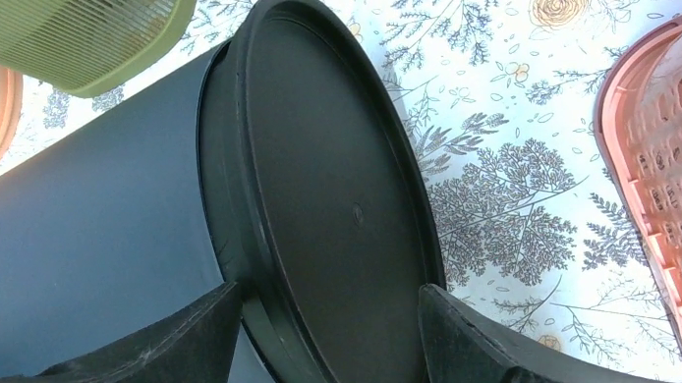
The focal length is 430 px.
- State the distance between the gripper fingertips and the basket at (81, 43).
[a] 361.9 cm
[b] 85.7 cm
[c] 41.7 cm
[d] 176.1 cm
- c
